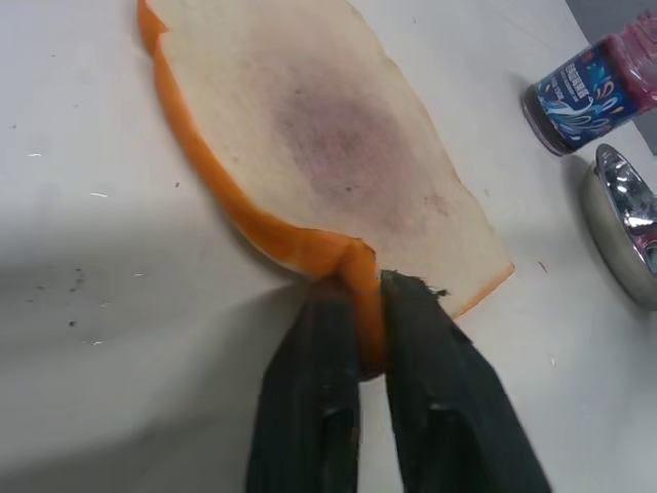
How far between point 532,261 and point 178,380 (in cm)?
17.8

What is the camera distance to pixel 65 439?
6.8cm

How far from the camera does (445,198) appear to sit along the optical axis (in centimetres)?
15.3

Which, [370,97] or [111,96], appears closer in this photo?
[111,96]

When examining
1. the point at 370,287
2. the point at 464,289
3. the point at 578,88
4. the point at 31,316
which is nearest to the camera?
the point at 31,316

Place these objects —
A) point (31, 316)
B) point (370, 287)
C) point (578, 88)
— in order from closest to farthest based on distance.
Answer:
point (31, 316) → point (370, 287) → point (578, 88)

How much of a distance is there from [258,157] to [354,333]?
0.057 metres

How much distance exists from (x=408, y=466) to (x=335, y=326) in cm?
2.7

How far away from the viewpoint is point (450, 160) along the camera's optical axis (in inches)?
6.55

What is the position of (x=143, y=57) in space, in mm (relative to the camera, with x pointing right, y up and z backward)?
(-48, 50, -105)

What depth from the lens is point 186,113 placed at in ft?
0.334

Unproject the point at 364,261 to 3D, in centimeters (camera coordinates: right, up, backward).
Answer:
(0.9, -0.3, -9.7)

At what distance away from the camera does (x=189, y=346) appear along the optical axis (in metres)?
0.086

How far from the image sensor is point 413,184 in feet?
0.477

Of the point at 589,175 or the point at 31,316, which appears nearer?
the point at 31,316

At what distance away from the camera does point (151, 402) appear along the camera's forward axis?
0.078 metres

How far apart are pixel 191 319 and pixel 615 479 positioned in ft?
0.631

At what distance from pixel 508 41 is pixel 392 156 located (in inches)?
10.28

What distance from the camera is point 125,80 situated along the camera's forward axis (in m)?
0.099

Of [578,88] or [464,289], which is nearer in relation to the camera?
[464,289]

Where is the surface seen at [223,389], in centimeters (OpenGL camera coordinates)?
(-2.2, -3.0, -8.6)

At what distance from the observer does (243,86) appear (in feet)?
0.376

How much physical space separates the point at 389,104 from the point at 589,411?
0.527 ft
